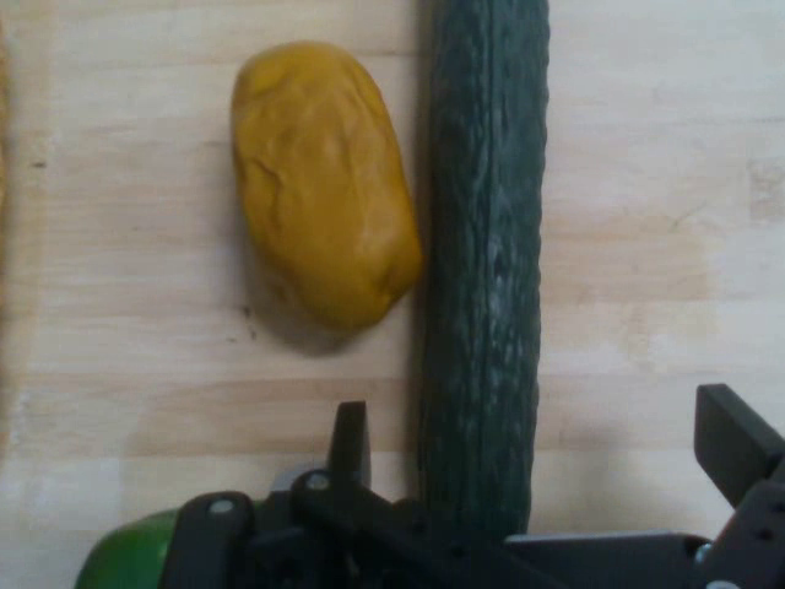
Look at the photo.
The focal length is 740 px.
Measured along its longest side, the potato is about 9 cm.
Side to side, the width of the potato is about 5 cm.
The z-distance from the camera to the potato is 21 cm.
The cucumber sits 22 cm from the camera.
